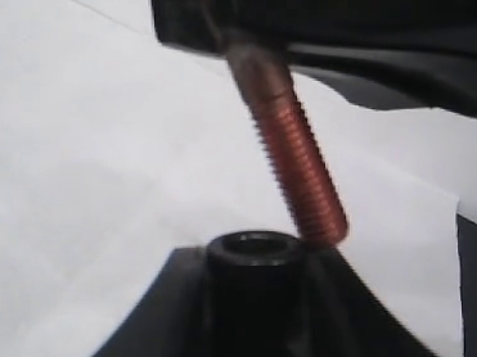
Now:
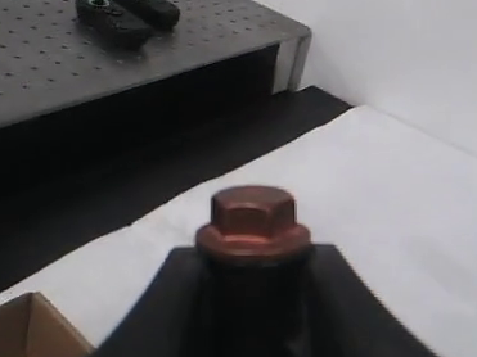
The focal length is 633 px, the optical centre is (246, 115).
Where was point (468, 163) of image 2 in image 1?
[112, 27]
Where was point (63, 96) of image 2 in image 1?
out of view
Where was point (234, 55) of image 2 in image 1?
out of view
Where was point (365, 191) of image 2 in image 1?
[0, 48]
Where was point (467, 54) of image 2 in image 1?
out of view
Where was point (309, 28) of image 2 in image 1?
out of view
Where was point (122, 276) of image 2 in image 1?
out of view
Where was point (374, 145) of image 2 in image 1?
[18, 8]
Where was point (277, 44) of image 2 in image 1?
out of view
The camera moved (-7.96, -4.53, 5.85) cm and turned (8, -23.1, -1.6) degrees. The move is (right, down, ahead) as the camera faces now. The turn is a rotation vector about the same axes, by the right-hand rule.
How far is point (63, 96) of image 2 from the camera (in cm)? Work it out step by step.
Same point in image 1: out of view, so can't triangulate
Depth by eye ≈ 46.9 cm
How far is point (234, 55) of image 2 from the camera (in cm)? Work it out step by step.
Same point in image 1: out of view, so can't triangulate
Depth by eye ≈ 60.2 cm
